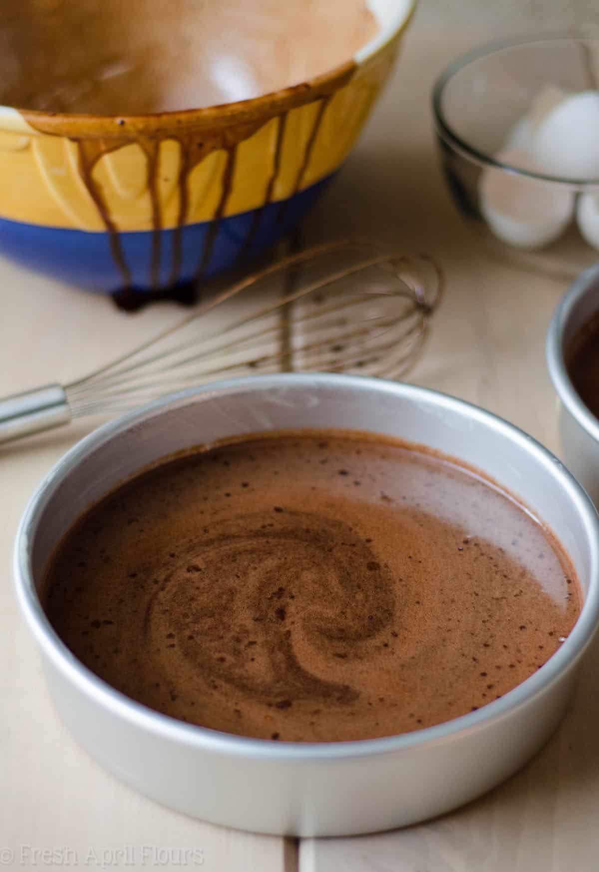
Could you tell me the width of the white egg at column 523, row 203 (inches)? 1.9 in
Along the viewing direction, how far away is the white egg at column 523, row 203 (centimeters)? 79.5 cm
